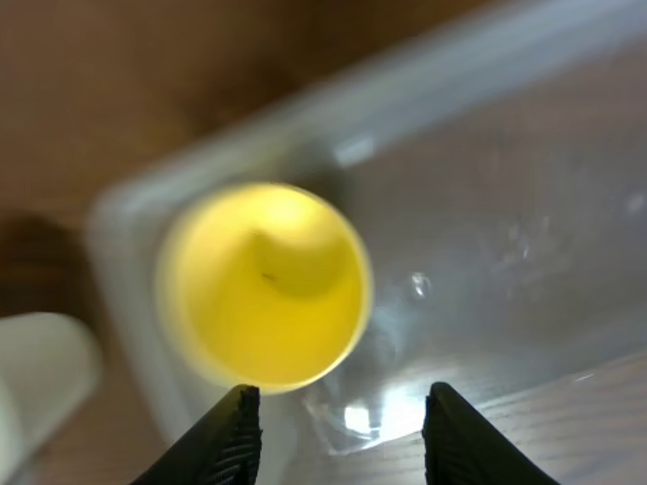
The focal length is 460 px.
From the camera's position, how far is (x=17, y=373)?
20.9 cm

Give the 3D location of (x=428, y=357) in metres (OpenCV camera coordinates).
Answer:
(0.060, 0.066, 0.259)

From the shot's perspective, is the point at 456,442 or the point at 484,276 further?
the point at 484,276

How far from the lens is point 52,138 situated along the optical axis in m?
0.27

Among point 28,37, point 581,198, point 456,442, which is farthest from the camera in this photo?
point 28,37

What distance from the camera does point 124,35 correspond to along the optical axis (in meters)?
0.26

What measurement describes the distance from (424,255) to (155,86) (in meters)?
0.18

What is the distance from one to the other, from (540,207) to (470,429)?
0.666 ft

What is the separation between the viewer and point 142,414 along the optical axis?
0.925ft

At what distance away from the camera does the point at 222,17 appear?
0.822ft

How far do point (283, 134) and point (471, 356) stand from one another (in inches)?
6.44

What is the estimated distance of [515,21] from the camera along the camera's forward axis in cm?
23.5

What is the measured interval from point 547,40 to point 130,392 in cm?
31.1

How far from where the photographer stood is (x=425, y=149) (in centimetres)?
24.7

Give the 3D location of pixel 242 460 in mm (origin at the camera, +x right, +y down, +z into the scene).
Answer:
(-14, 39, 81)

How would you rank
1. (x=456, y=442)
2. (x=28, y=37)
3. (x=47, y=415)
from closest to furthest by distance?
(x=456, y=442) < (x=47, y=415) < (x=28, y=37)

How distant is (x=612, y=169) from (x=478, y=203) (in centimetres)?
7.1

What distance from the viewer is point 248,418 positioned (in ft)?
0.28

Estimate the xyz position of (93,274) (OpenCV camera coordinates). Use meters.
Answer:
(-0.138, 0.020, 0.276)

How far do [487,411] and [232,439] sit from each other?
0.734 ft

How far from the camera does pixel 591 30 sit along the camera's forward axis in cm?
23.1

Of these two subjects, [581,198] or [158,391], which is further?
[158,391]
